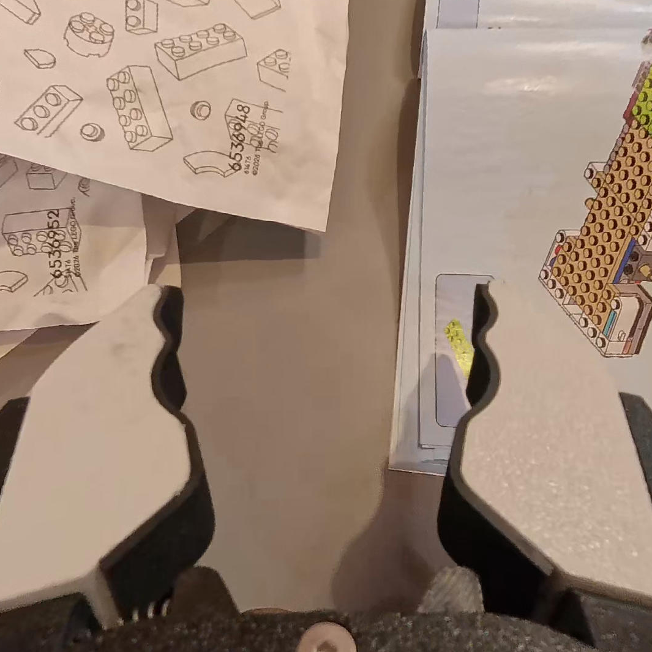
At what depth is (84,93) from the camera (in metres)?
0.163

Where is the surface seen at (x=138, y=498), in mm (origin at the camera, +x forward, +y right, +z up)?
(70, -26, -24)

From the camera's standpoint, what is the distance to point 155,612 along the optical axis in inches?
3.30

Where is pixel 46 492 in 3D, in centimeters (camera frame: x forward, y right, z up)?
(7.1, -4.0, -2.4)

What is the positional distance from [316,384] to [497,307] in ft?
0.256

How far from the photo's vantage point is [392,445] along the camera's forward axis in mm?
162

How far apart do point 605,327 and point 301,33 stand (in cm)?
15.3

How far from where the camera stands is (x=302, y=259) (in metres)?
0.191

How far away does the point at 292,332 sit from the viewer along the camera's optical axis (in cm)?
18.0

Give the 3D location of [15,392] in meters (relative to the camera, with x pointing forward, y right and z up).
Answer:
(0.176, -0.111, -0.024)

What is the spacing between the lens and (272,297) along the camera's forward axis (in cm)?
18.6

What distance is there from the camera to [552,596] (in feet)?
0.201

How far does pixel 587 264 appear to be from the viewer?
6.77 inches

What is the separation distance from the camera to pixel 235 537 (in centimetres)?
15.4
